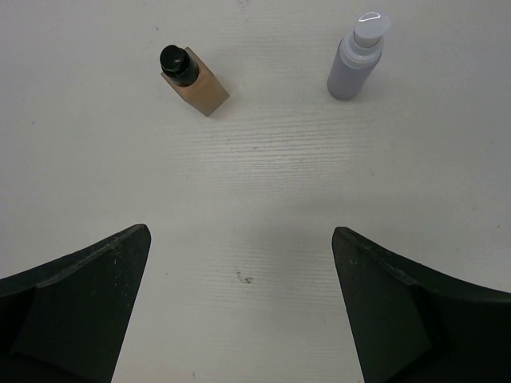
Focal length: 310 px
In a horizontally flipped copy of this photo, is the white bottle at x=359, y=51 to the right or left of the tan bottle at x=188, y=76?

left

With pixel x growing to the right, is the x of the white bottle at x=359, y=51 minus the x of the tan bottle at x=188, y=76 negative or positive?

positive

